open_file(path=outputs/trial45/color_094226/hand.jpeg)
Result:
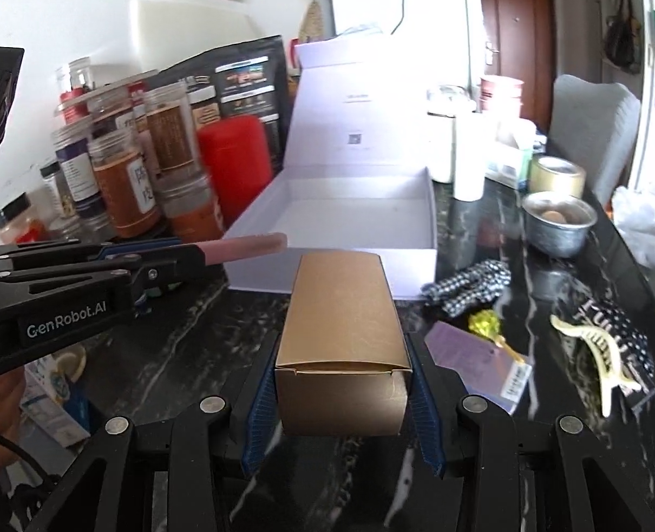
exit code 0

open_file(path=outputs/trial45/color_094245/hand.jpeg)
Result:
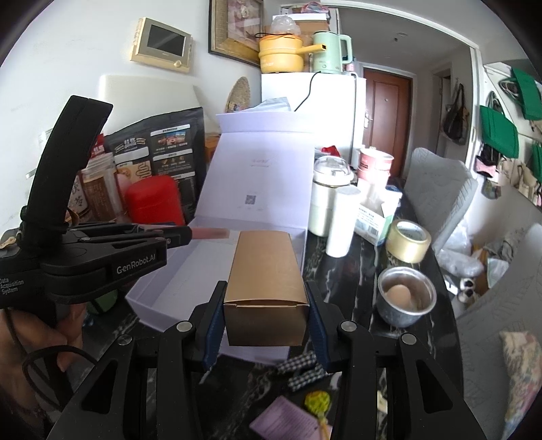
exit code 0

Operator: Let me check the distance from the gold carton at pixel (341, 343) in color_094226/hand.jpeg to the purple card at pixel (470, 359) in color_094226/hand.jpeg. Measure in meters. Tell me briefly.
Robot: Around 0.168 m.
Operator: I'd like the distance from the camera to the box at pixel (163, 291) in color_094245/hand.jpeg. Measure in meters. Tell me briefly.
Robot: Looks like 0.307 m.
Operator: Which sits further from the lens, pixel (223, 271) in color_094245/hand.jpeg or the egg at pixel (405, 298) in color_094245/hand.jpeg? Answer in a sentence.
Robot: That would be pixel (223, 271) in color_094245/hand.jpeg.
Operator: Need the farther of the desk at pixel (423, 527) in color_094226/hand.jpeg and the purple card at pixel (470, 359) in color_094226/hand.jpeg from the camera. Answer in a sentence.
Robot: I think the purple card.
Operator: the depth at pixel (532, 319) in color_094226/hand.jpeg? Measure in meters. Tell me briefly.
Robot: Roughly 0.268 m.
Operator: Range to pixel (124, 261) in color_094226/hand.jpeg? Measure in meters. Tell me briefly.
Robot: Depth: 0.121 m.
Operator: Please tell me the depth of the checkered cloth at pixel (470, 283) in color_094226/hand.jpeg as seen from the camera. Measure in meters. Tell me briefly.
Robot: 0.293 m.
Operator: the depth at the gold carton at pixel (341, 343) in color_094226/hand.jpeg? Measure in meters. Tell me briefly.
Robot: About 0.108 m.
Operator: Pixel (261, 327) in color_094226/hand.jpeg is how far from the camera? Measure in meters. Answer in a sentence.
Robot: Its depth is about 0.311 m.
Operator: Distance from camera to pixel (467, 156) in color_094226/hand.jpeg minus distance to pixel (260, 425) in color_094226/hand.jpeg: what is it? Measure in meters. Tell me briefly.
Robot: By about 0.353 m.
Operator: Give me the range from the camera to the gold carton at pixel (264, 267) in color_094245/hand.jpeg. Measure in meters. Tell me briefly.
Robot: Maybe 0.125 m.
